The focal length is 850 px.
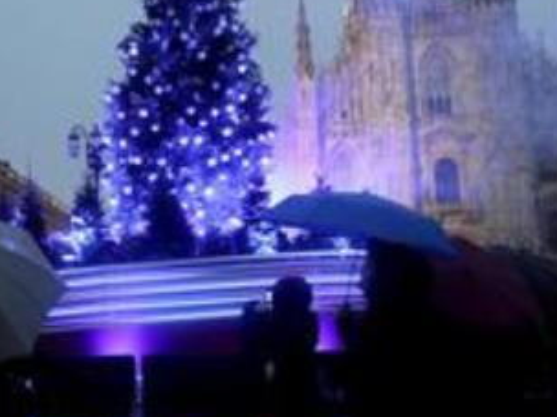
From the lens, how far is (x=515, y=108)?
58.9m

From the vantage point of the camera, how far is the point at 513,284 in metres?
4.72

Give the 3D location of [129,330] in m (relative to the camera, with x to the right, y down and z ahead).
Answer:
(-2.32, 1.90, 12.94)

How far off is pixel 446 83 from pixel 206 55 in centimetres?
4061

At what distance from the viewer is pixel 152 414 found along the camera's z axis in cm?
1334

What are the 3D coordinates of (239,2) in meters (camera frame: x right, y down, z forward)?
(-1.11, -5.55, 23.07)

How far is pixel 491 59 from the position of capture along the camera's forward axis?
2359 inches

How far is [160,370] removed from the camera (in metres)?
13.3

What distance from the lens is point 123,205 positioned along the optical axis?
70.5 ft

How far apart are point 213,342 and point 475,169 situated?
47.3 metres

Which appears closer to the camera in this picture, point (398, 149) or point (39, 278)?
point (39, 278)

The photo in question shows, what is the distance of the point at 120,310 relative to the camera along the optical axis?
42.5 feet

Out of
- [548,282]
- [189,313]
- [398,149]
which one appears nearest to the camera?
[548,282]

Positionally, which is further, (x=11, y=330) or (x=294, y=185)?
(x=294, y=185)

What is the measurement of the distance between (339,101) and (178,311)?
5075 cm

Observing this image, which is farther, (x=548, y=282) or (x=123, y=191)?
(x=123, y=191)

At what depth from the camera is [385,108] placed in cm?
5895

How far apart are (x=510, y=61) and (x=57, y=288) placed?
59.5 metres

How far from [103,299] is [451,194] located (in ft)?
157

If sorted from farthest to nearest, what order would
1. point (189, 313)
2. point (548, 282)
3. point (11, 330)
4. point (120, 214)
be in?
point (120, 214) > point (189, 313) > point (548, 282) > point (11, 330)

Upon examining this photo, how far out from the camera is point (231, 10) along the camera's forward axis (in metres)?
22.7

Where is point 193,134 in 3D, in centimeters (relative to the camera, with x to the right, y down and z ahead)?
(-219, -189, 2154)

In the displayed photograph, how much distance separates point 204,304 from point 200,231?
8.47 meters
